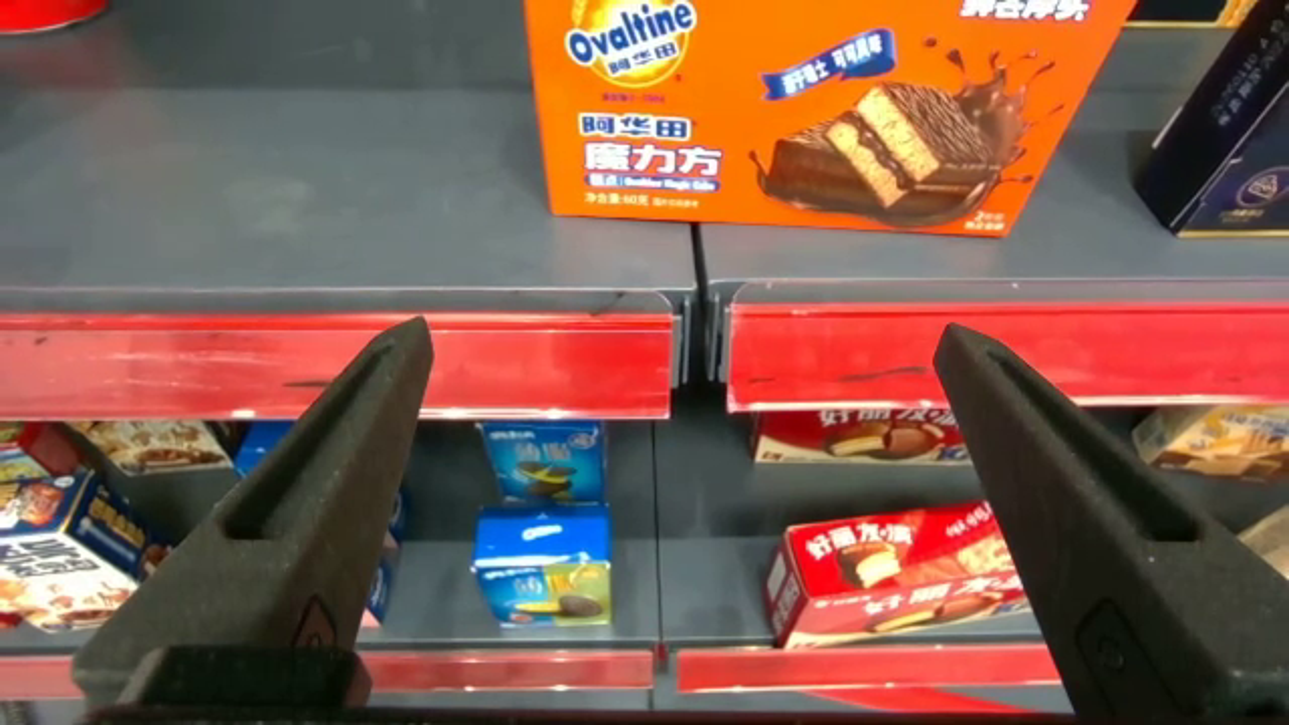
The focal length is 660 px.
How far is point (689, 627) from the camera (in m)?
0.538
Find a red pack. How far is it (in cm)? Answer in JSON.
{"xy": [893, 572], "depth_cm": 46.6}
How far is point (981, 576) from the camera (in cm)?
46.7
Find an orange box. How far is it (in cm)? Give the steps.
Position in the image: (852, 113)
Edge pixels: (540, 117), (1070, 117)
Size in the image = 1070 − 540 = 530 px
True size ≈ 16.9 cm
Depth = focal length × true size / size in the image = 660 × 16.9 / 530 = 21.0 cm
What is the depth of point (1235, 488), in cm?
58.5
